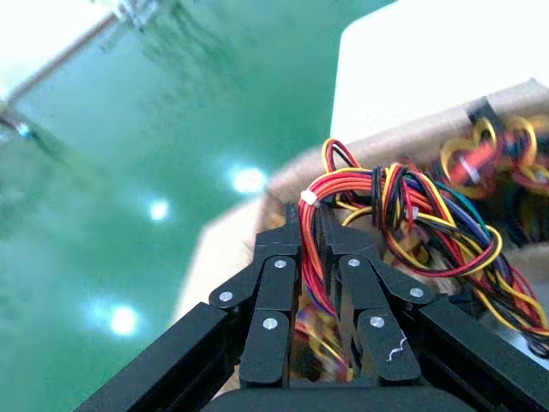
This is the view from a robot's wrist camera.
Q: is the surface at <521, 170> nearer to camera compared to the surface at <364, 75>
A) Yes B) No
A: A
Q: Estimate the depth separation of the surface at <540, 197> relative to the surface at <167, 342>.
A) 28.1 centimetres B) 45.0 centimetres C) 17.5 centimetres D) 10.9 centimetres
A: C
Q: How far away does the surface at <515, 360> sit from the point where this was shot?
A) 8.0 centimetres B) 11.9 centimetres
A: A
Q: how far the surface at <521, 170> from the surface at <540, 197>
A) 17.1 centimetres B) 10.7 centimetres C) 6.7 centimetres
A: C
Q: What distance separates the surface at <360, 152> from the camera?
A) 21.1 centimetres B) 33.7 centimetres
A: B
Q: Please report the distance between the lens and the surface at <530, 162>.
A) 21.3 centimetres B) 38.1 centimetres
A: A
Q: How much is the distance from the surface at <364, 75> to the surface at <360, 152>?
A) 52.4 centimetres B) 101.3 centimetres C) 27.1 centimetres
A: A
